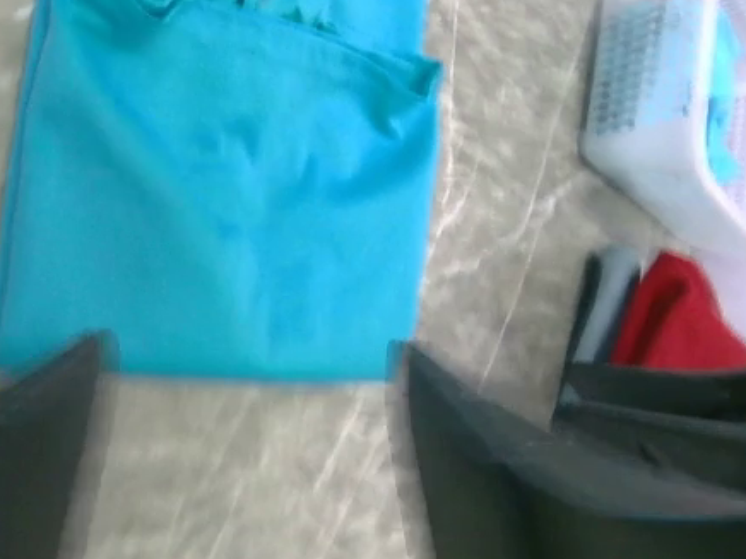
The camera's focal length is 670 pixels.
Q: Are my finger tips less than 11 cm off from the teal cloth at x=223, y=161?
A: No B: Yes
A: A
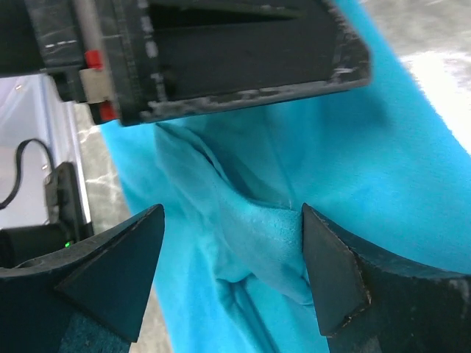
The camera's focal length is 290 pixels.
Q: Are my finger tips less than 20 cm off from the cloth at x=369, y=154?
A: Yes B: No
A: A
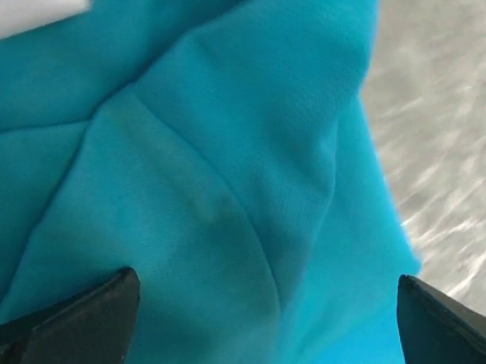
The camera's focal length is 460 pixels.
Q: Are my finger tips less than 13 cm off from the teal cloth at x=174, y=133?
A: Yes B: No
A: A
